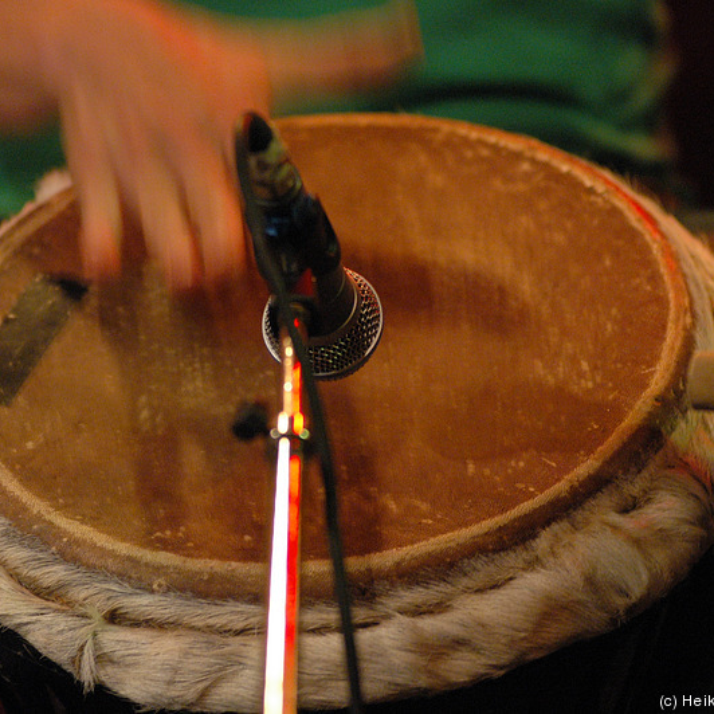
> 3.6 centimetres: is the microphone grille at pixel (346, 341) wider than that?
yep
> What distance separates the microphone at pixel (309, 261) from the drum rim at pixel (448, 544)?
around 13.2 centimetres
